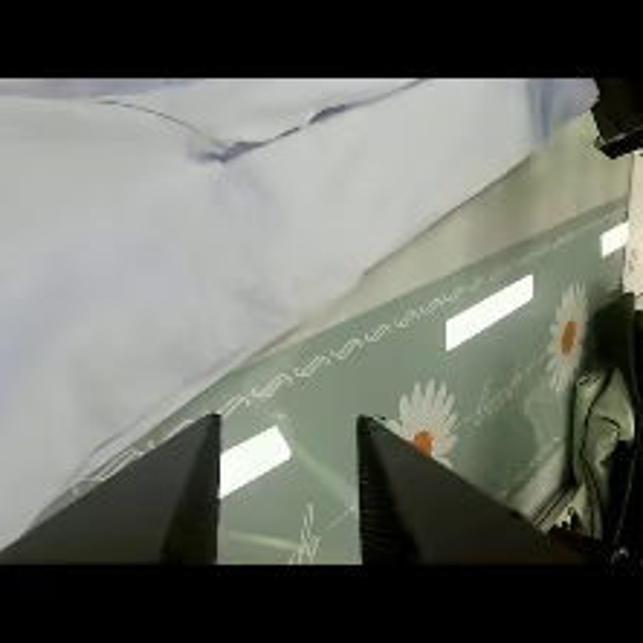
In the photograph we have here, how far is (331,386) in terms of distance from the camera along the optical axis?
0.43m

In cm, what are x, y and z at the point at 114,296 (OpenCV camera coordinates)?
(-8.8, -1.1, 29.4)

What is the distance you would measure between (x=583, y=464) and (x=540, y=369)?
0.19 m

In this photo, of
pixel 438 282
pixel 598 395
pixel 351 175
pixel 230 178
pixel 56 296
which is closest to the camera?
pixel 56 296

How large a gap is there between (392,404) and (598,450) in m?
0.41

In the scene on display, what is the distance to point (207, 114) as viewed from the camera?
31.9cm

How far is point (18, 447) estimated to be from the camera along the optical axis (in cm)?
27.0

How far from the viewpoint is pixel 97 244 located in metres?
0.28

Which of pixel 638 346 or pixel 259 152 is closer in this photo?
pixel 259 152

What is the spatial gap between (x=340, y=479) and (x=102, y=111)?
275 mm

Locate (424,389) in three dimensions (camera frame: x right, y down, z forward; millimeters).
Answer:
(77, 51, 522)

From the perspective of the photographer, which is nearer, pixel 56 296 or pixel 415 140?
pixel 56 296

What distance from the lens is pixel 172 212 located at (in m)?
0.31

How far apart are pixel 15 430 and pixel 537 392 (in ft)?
1.81

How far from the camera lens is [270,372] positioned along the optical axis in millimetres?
383

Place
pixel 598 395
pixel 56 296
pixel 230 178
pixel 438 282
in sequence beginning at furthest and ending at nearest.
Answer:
pixel 598 395 → pixel 438 282 → pixel 230 178 → pixel 56 296

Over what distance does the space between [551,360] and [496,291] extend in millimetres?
166

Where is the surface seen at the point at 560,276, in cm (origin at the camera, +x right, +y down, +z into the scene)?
(23.9, -4.5, 70.5)

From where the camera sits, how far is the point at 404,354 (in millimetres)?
491

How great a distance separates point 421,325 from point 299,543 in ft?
0.58

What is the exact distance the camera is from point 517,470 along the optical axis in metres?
0.69

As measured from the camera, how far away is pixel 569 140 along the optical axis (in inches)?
26.44

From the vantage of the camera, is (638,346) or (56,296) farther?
(638,346)
